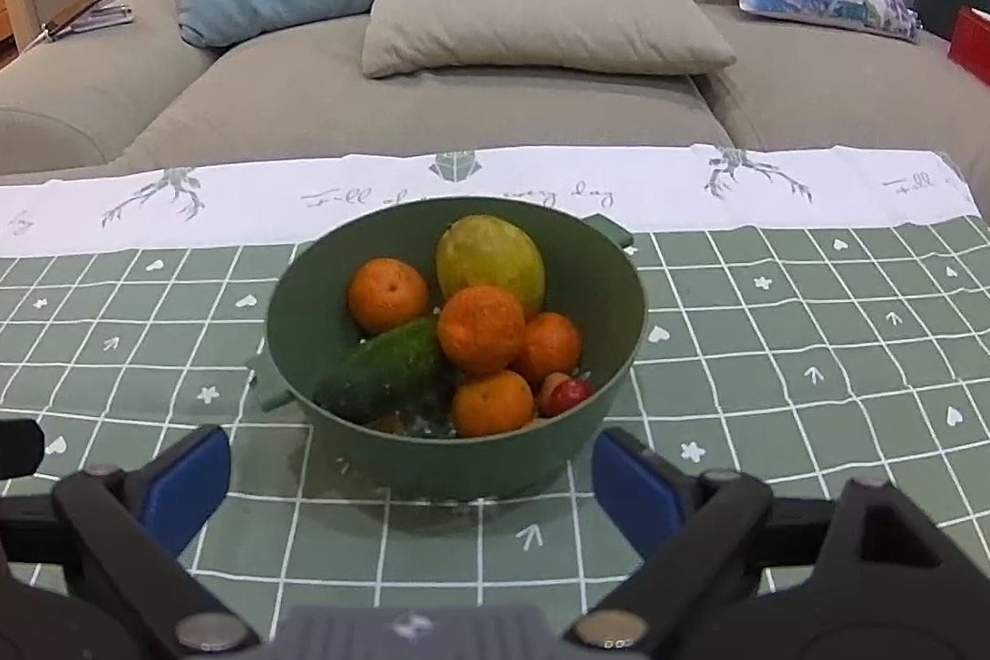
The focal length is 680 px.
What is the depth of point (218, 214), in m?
0.60
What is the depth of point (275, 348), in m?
0.33
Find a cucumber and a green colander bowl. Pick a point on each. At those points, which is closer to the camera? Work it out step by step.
Cucumber: pixel (389, 369), depth ≈ 31.7 cm
Green colander bowl: pixel (591, 275), depth ≈ 38.5 cm
Comparison: 31.7 < 38.5
Closer: cucumber
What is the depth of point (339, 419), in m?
0.29
